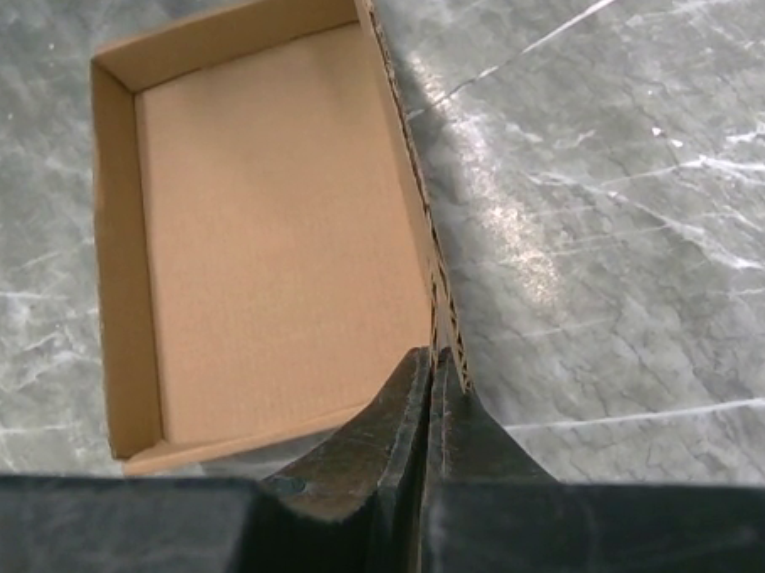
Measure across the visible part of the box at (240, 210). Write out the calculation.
Actual size ≈ 20.2 cm
Edges: (192, 17), (297, 435)
Apparent size = √((297 − 192)² + (435 − 17)²) = 431 px
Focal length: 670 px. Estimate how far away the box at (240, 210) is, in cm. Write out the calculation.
Depth = focal length × actual size / apparent size = 670 × 20.2 / 431 = 31.4 cm
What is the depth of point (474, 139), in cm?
31.3
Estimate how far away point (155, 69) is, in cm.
33.0
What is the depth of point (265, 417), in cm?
29.1
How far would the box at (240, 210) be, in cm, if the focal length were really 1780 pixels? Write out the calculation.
Depth = focal length × actual size / apparent size = 1780 × 20.2 / 431 = 83.4 cm
